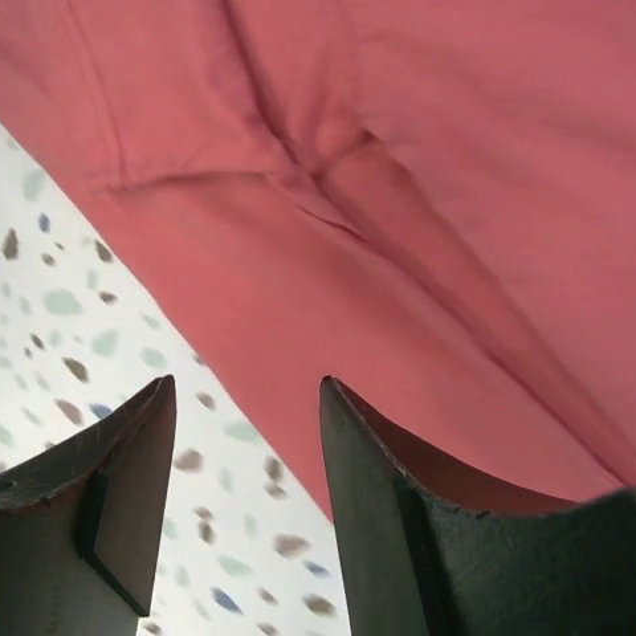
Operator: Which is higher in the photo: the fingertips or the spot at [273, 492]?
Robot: the fingertips
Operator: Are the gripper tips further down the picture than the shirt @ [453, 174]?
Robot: yes
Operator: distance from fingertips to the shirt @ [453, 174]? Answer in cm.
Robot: 12.6 centimeters
